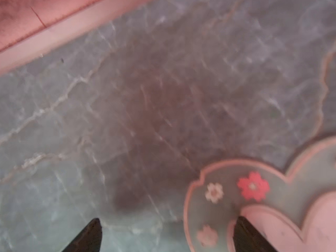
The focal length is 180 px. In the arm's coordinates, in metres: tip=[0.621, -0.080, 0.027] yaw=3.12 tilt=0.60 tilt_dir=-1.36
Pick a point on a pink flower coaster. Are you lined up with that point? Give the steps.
Pink flower coaster: pixel (324, 235)
Going straight down, the gripper lands at: (165, 221)
Error right in the picture ≈ 0.085 m
Error up in the picture ≈ -0.003 m
Picture right, in the arm's axes = (cos(yaw), sin(yaw)) = (cos(3.12), sin(3.12)) = (-1.000, 0.022)
Picture up, in the arm's axes = (-sin(yaw), cos(yaw)) = (-0.022, -1.000)
Move = error right · picture right + error up · picture up = 0.085 · (-1.000, 0.022) + (-0.003) · (-0.022, -1.000) = (-0.085, 0.005) m
Goal = tip + move = (0.621, -0.080) + (-0.085, 0.005) = (0.536, -0.075) m
Distance to move = √((-0.085)² + 0.005²) = 0.085 m
Lined up (within 0.02 m)? 0.085 ≥ 0.02, so no
